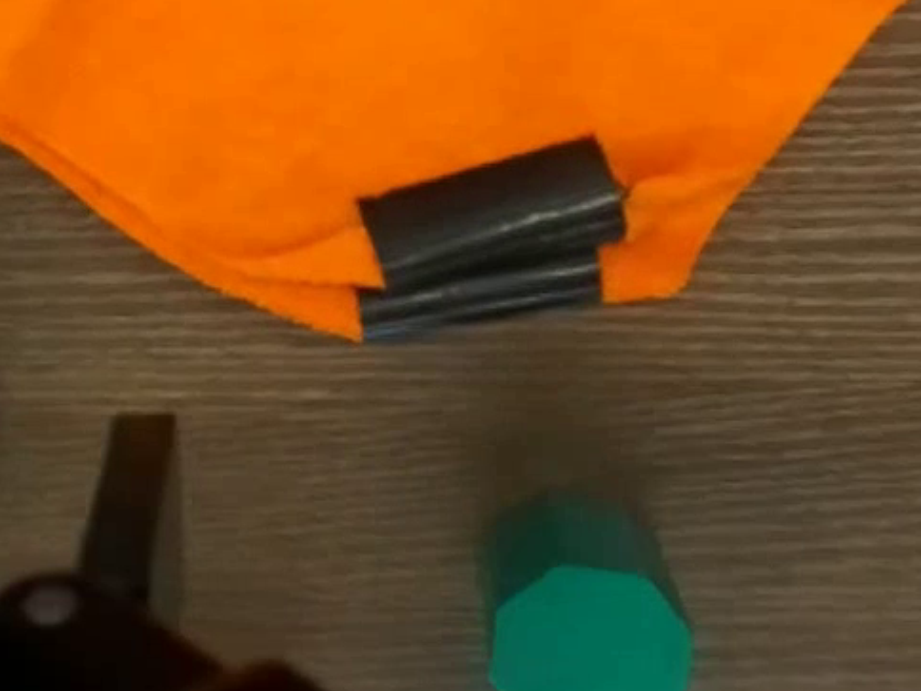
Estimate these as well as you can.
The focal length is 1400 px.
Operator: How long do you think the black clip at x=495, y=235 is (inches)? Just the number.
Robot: 2.0
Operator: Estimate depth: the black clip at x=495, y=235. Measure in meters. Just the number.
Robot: 0.280
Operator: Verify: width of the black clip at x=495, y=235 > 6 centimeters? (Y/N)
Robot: N
